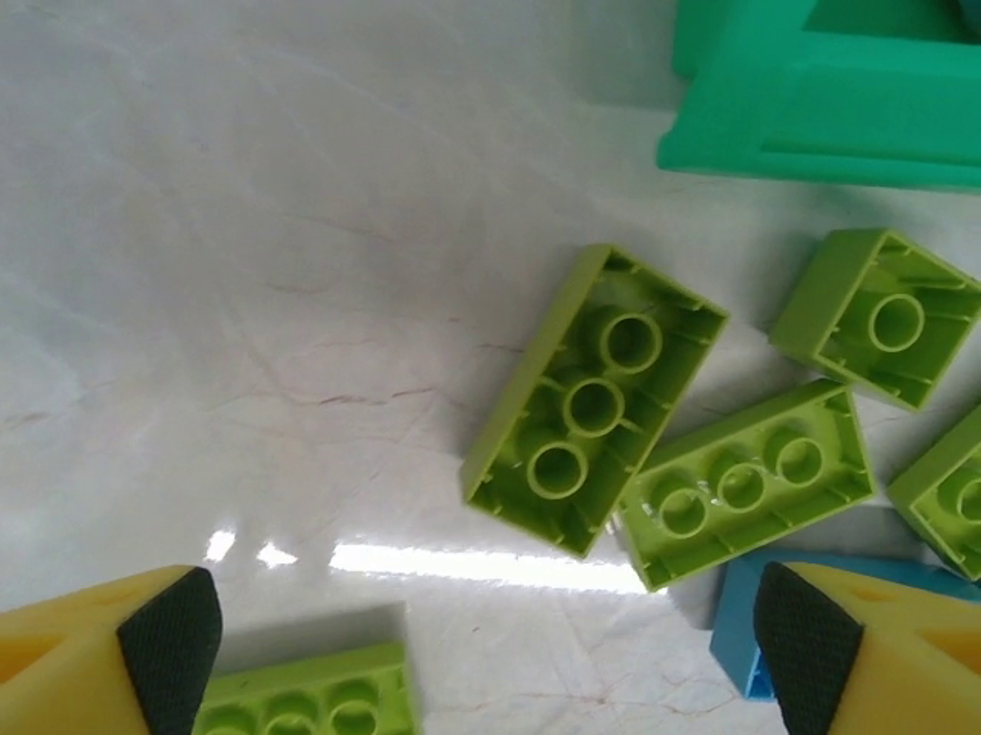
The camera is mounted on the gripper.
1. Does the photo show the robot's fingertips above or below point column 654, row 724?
Above.
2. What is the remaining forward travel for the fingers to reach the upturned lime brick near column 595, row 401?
0.051 m.
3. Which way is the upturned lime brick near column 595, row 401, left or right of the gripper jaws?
Right.
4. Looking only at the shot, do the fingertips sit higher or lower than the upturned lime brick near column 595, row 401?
Lower.
